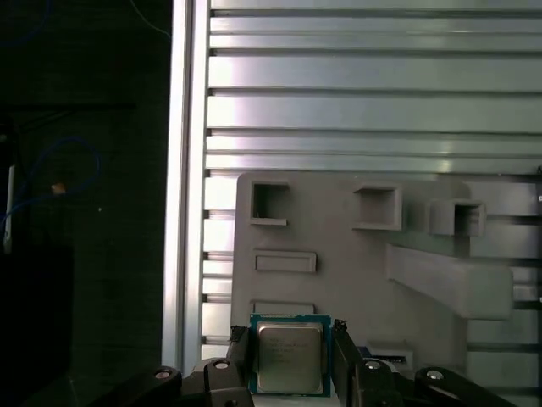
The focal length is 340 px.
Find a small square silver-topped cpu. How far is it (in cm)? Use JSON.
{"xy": [290, 348], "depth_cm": 14.5}
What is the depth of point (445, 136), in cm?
32.1
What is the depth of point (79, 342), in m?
1.164
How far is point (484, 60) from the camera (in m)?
0.322
